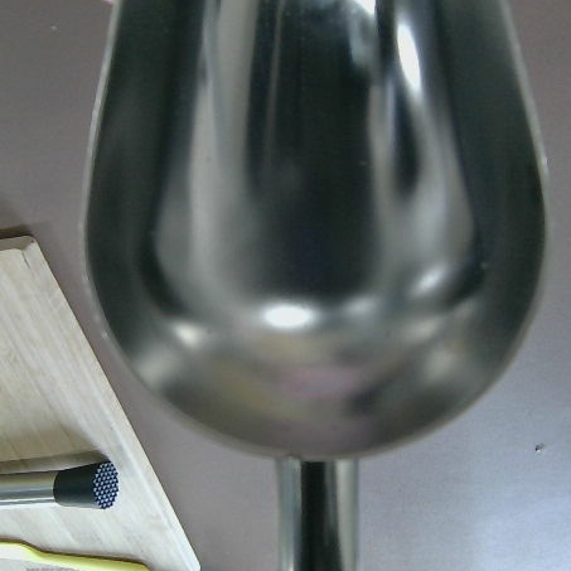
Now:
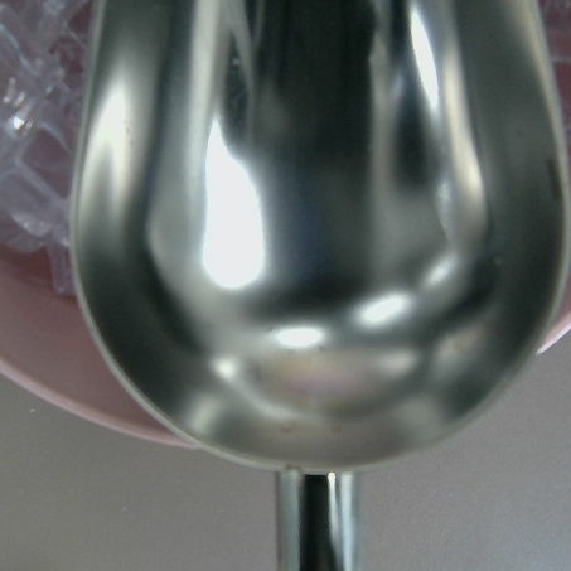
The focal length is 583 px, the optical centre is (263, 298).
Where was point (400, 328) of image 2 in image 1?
moved
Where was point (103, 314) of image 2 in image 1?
moved
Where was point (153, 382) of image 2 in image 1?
moved
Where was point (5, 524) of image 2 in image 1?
[14, 145]
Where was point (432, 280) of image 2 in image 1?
moved
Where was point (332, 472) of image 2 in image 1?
moved
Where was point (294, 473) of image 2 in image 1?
moved
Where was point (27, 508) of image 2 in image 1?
[36, 132]
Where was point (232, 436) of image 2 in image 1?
moved
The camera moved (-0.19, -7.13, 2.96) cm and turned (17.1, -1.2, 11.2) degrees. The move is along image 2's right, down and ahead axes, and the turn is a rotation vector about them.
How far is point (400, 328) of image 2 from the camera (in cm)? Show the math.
Same point in image 1: it moved, so can't triangulate
Estimated depth ≈ 12.4 cm
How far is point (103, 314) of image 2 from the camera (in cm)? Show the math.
Same point in image 1: it moved, so can't triangulate
Estimated depth ≈ 12.0 cm
